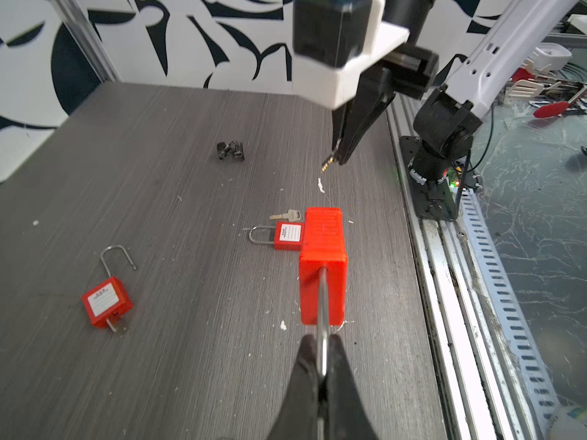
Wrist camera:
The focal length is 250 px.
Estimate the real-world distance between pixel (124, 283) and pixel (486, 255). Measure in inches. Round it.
~21 in
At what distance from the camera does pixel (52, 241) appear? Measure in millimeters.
~414 mm
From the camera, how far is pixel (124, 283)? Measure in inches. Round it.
~15 in
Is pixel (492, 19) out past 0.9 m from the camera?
No
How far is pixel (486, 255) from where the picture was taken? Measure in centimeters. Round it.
~36 cm
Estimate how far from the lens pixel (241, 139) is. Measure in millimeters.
~532 mm
